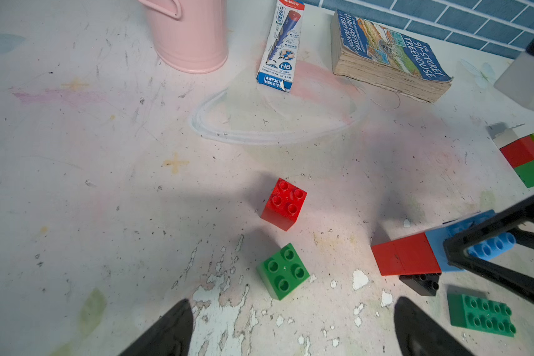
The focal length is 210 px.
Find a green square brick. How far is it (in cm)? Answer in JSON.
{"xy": [283, 270], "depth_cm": 17.7}
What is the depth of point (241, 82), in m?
0.291
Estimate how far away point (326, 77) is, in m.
0.341
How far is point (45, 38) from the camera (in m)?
0.246
